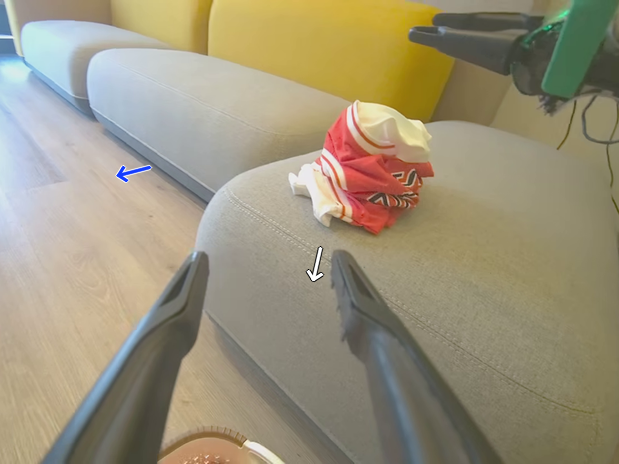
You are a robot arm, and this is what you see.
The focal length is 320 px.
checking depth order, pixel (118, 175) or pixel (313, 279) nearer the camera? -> Pixel (313, 279) is closer.
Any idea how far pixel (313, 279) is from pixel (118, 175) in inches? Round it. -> Close to 38 in.
